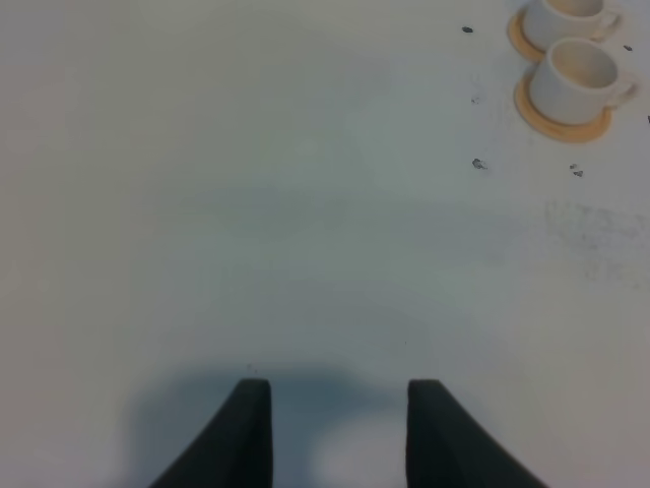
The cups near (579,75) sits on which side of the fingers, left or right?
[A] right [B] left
[A]
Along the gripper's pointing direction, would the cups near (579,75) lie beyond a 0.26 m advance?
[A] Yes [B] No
[A]
